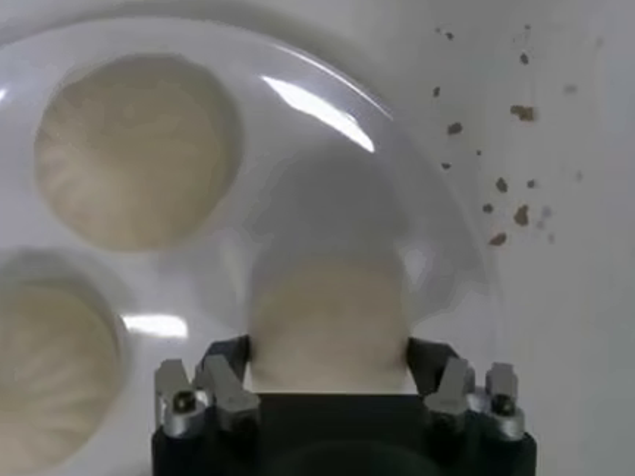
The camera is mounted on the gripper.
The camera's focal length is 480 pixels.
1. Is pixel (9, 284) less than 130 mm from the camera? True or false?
False.
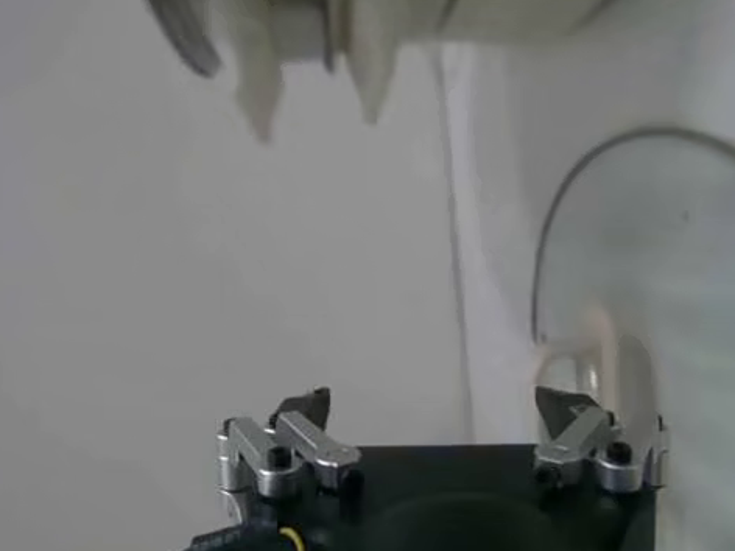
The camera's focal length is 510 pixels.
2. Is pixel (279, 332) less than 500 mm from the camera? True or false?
False.
